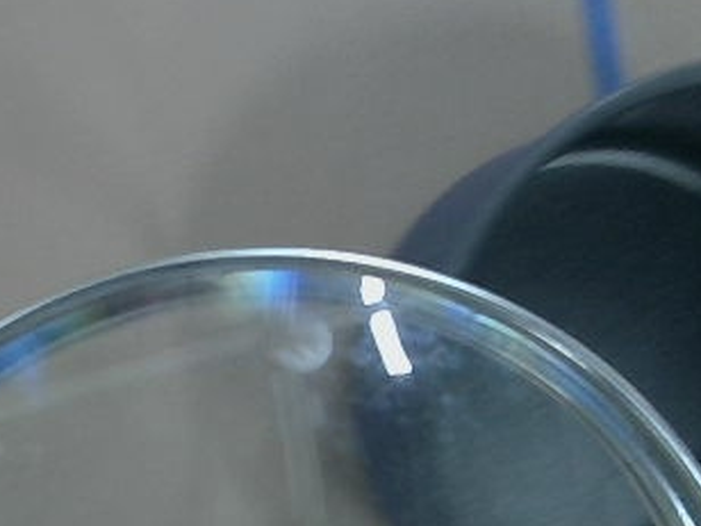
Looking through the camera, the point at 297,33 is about 32 cm away.
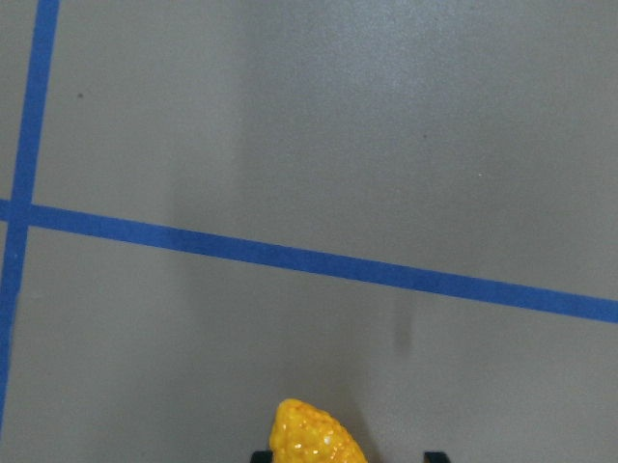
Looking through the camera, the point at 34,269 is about 21 cm away.
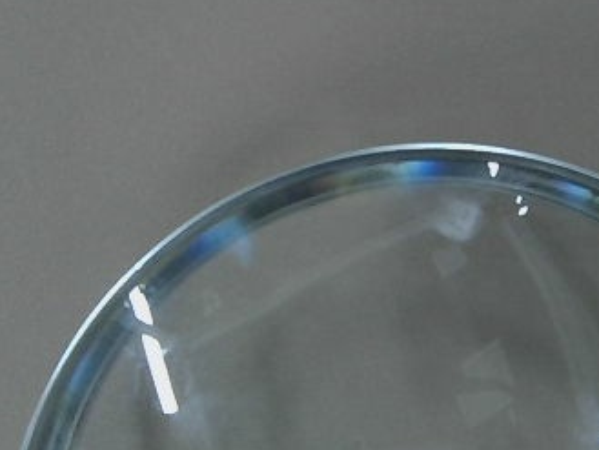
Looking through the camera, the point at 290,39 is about 21 cm away.
